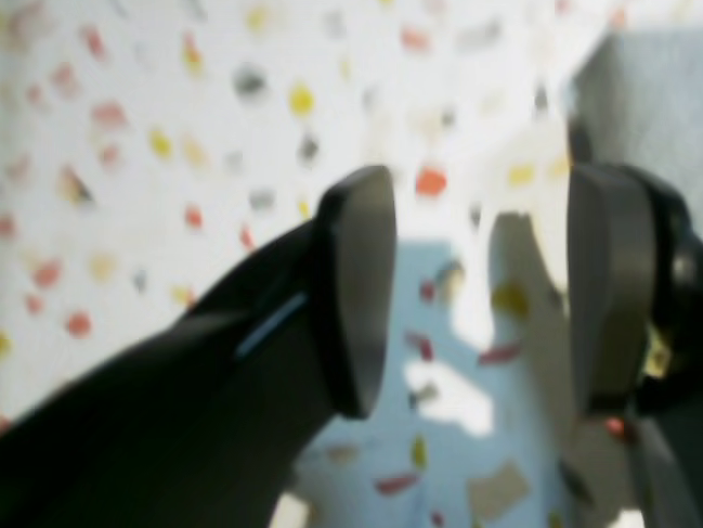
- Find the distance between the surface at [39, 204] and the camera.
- 25.4 centimeters
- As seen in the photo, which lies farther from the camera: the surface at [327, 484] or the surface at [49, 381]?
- the surface at [49, 381]
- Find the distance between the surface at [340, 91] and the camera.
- 22.1 centimeters
